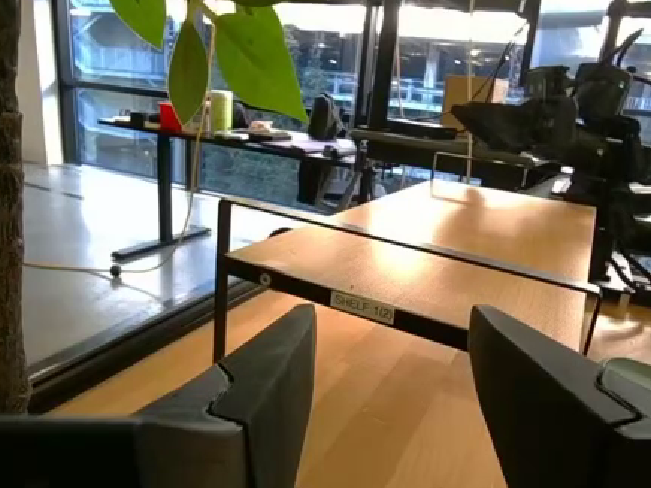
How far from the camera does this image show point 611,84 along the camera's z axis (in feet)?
1.940

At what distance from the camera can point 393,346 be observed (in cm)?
50.6

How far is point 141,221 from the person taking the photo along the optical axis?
12.206 ft

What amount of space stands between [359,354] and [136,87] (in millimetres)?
4854

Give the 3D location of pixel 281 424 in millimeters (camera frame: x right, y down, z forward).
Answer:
(-7, 27, 73)

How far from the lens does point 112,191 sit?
4418 mm

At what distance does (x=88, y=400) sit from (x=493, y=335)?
0.375 m

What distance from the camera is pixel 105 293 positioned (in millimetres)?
2551

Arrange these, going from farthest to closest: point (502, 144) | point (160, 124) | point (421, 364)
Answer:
point (160, 124) → point (502, 144) → point (421, 364)

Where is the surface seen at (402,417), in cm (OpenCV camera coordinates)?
(6.4, 14.3, 39.5)

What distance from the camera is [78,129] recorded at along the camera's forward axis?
5.090 meters

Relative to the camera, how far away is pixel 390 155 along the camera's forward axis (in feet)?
4.202

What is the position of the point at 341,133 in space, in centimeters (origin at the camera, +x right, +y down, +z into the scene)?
(10.9, -73.3, 321.8)

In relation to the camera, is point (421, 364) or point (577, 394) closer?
point (577, 394)

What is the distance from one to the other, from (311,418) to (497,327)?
0.324 metres

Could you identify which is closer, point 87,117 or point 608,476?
point 608,476

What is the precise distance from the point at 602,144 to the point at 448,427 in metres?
0.456

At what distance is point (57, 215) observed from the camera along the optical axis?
3.651 m

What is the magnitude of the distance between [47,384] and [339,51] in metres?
3.760

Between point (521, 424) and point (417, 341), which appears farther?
point (417, 341)

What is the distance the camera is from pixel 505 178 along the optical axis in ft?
3.644

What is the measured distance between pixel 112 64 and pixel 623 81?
5.038 meters

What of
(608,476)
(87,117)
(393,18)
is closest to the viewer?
(608,476)
